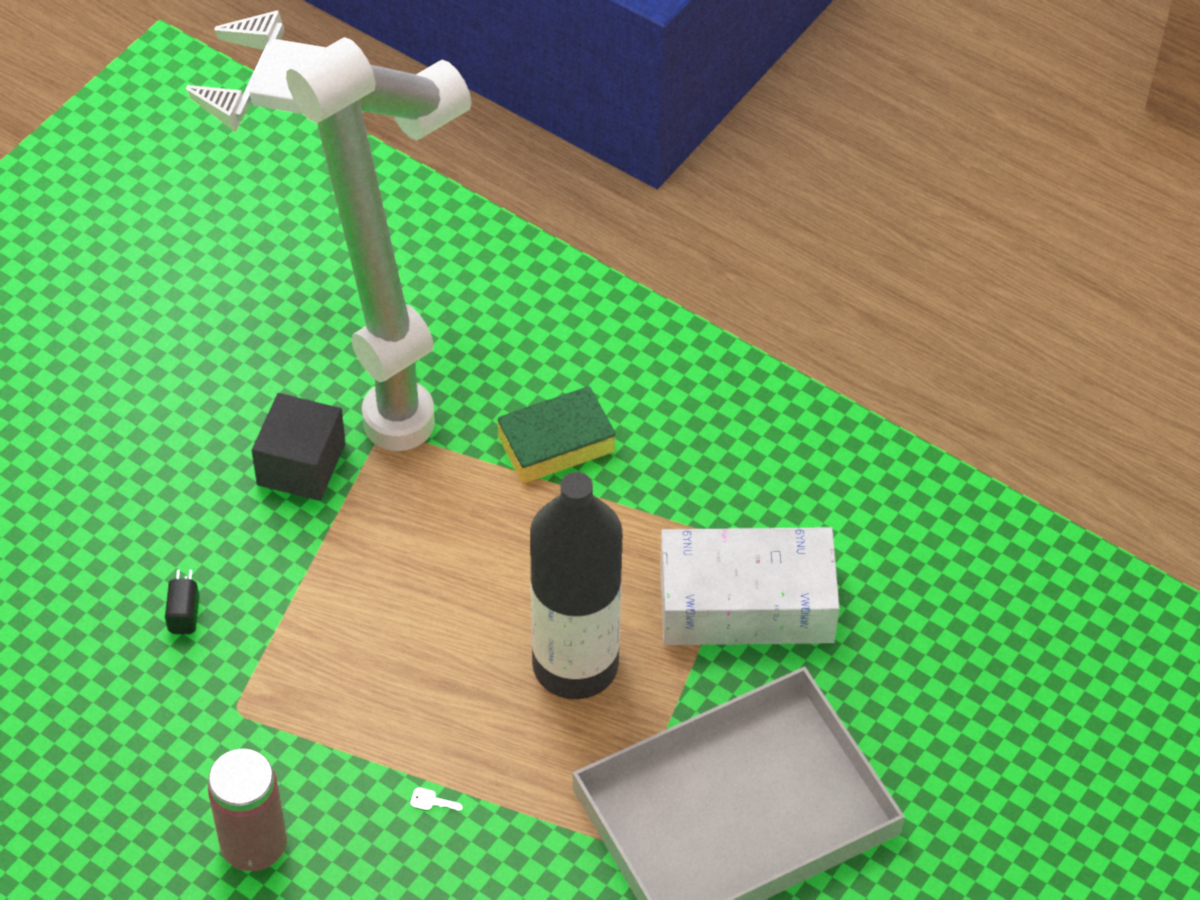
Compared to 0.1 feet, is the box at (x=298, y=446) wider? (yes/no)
yes
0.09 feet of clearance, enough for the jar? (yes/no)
no
